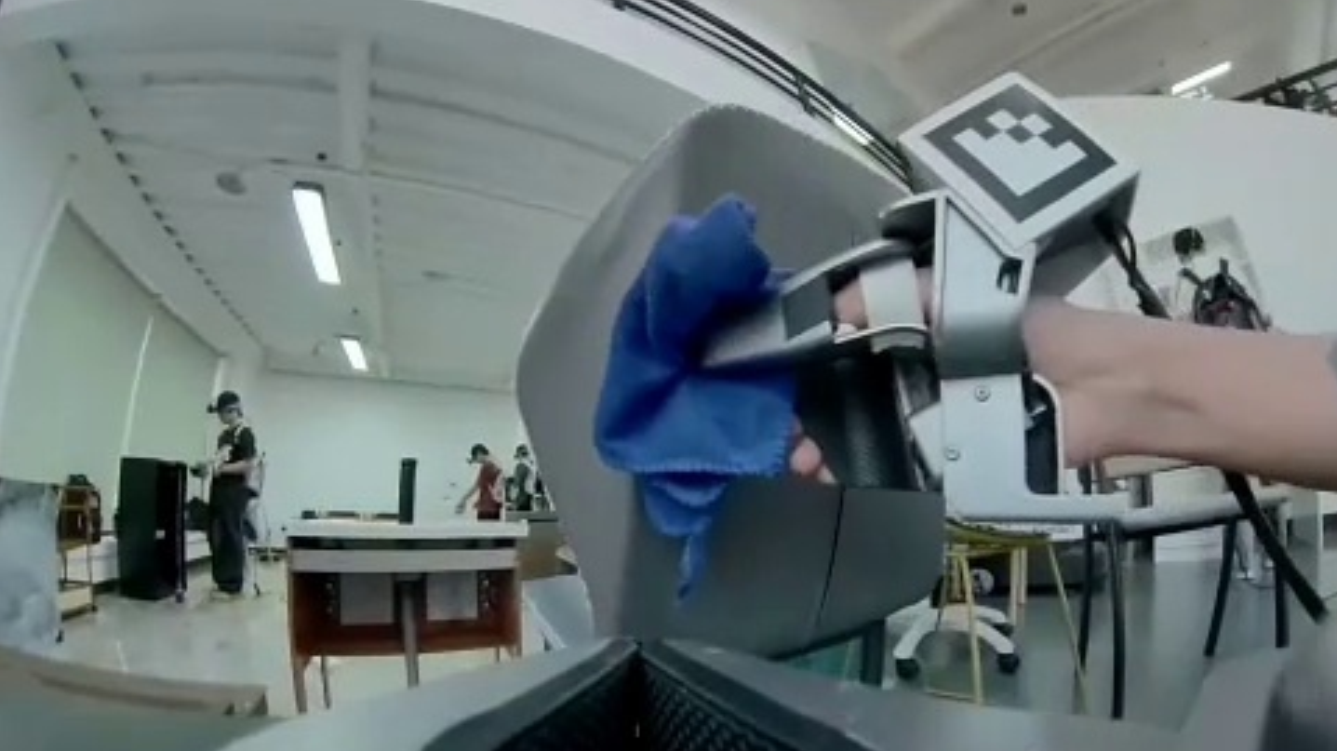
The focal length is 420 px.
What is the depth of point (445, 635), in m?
1.195
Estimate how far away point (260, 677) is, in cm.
144.4
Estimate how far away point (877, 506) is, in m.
0.331
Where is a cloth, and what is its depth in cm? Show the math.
Pixel: (688, 372)
Opposite edges: (598, 401), (793, 389)
Apparent size = sqrt((793 - 598)**2 + (401 - 389)**2) = 195 px
Physical size ~ 9.1 cm
Depth = focal length * physical size / apparent size = 420 * 9.1 / 195 = 19.6 cm
